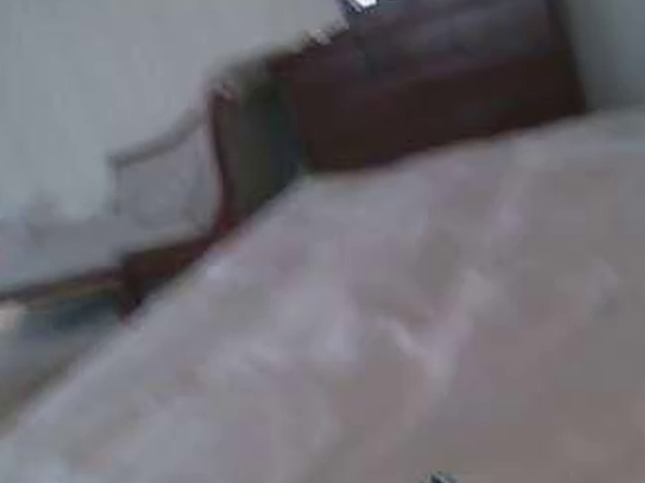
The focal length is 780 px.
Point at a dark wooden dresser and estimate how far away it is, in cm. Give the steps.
Location: (448, 64)
Endpoints: (286, 106), (567, 36)
Span in the image = √((567 - 286)² + (106 - 36)²) = 290 px
True span ≈ 113.3 cm
Distance from the camera = focal length × true span / span in the image = 780 × 113.3 / 290 = 304.7 cm
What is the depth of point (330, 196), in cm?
152.5
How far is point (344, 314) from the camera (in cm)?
88.6
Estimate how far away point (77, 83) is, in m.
3.774
